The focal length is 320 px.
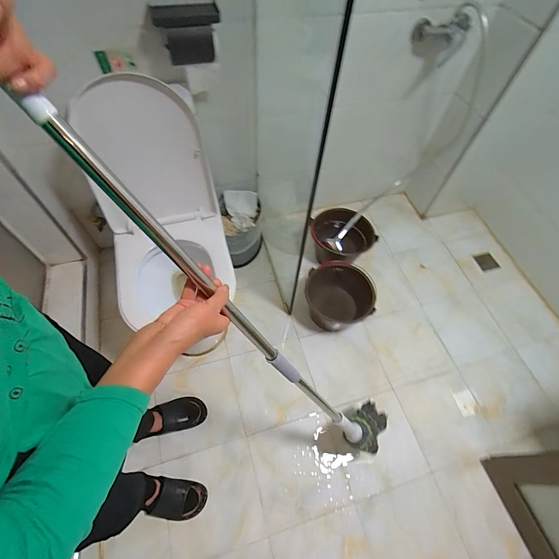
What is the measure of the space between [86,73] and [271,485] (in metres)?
1.376

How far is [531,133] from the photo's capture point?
131.9 centimetres

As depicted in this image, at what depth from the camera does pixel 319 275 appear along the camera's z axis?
1.364 meters

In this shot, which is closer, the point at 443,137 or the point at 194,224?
the point at 194,224

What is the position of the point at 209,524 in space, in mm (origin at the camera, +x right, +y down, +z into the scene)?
(-220, 774, 1004)

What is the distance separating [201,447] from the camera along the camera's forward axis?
3.670 feet

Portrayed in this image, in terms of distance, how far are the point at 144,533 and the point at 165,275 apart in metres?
0.806

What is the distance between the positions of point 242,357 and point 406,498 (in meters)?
0.752

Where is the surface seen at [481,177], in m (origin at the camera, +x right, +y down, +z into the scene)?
(0.968, -0.489, 1.528)

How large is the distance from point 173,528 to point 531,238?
1860mm

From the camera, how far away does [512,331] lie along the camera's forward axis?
4.912 feet

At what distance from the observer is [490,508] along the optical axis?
1070 millimetres

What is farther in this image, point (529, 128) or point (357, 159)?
point (357, 159)

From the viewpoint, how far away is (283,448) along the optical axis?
3.730 ft

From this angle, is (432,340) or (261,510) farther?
(432,340)

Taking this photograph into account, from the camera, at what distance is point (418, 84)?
1265 mm

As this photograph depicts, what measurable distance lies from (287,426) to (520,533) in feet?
2.702

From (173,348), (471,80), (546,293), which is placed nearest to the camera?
(173,348)

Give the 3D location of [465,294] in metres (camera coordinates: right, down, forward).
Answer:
(0.869, 0.068, 1.483)

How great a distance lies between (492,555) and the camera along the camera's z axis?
100.4 centimetres

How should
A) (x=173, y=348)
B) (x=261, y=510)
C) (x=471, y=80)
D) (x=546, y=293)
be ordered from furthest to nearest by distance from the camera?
(x=546, y=293)
(x=471, y=80)
(x=261, y=510)
(x=173, y=348)

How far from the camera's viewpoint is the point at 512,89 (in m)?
1.254

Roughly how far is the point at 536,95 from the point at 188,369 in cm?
172.5
